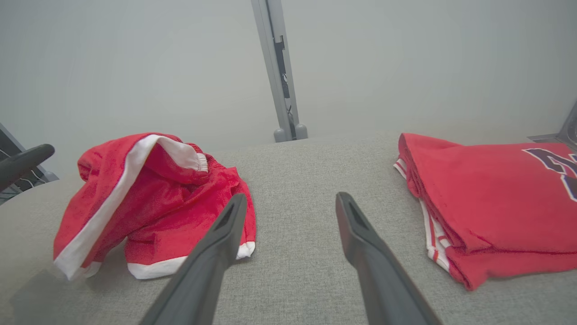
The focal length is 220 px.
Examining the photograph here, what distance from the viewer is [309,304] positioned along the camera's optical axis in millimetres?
178

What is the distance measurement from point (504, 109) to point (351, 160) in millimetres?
751

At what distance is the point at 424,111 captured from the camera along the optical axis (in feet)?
2.356

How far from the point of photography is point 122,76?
0.648 metres

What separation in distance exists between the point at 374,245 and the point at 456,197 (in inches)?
7.25

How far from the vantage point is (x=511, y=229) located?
0.177m

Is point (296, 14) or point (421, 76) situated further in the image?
point (421, 76)

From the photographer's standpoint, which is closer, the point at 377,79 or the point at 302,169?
the point at 302,169

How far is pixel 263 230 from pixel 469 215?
0.194 meters

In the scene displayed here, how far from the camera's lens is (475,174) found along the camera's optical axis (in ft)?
0.726

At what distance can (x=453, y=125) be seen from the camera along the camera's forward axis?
378 millimetres

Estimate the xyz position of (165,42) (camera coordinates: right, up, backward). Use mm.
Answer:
(-336, 378, -595)

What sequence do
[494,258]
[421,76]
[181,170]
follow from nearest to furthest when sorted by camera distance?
[494,258]
[181,170]
[421,76]

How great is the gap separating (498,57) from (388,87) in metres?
0.313

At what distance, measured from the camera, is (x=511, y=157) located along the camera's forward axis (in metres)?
0.232

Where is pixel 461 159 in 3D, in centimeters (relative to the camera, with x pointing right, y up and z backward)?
(19.1, 2.4, -24.1)

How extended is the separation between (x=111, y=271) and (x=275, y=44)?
2.057ft

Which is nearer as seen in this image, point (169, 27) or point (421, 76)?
point (169, 27)

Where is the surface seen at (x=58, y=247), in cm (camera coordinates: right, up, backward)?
(-18.6, -5.4, -17.2)

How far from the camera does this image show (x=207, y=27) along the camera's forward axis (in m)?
0.576

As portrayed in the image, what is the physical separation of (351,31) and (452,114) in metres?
0.435

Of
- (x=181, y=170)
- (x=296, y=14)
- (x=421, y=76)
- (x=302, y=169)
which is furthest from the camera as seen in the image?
(x=421, y=76)

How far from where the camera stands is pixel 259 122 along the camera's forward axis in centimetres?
74.2
